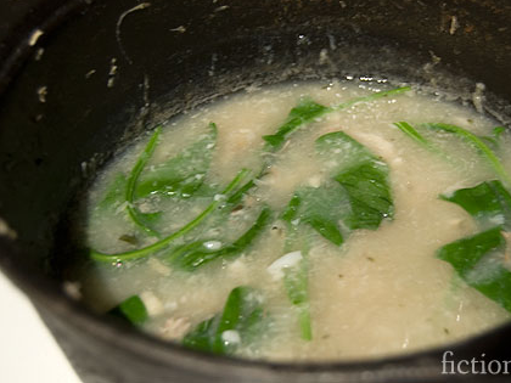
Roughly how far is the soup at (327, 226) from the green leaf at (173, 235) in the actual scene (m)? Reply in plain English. Close to 0.062 m.
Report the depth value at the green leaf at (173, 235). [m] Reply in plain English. Close to 0.449 m.
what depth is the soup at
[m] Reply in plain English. It's 0.455 m away.
